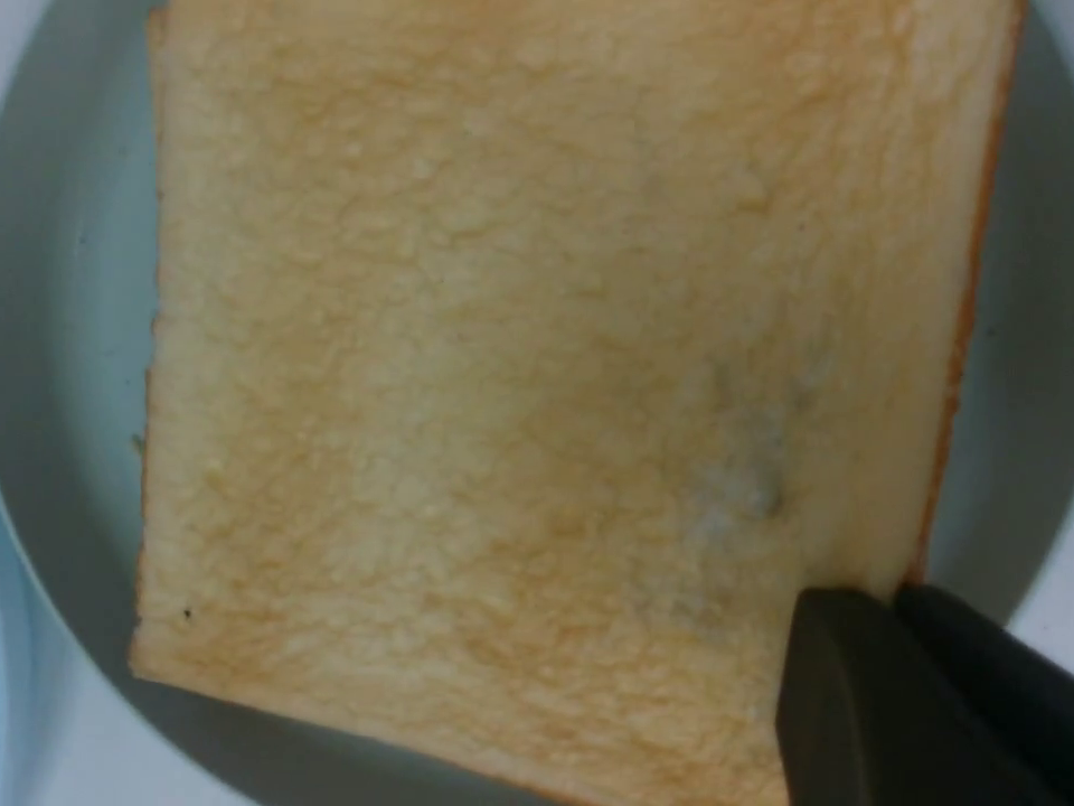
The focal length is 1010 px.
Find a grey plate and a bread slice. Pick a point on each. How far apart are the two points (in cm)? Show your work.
Grey plate: at (65, 231), depth ≈ 19.0 cm
Bread slice: at (567, 233), depth ≈ 13.4 cm
Offset in the image plane ≈ 9.0 cm
Depth offset = 19.0 - 13.4 = 5.6 cm
Straight-line distance = √(offset in the image plane² + depth offset²) = √(9.0² + 5.6²) = 10.6 cm
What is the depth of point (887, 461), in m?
0.121
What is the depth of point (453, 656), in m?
0.141
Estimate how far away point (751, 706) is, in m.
0.128
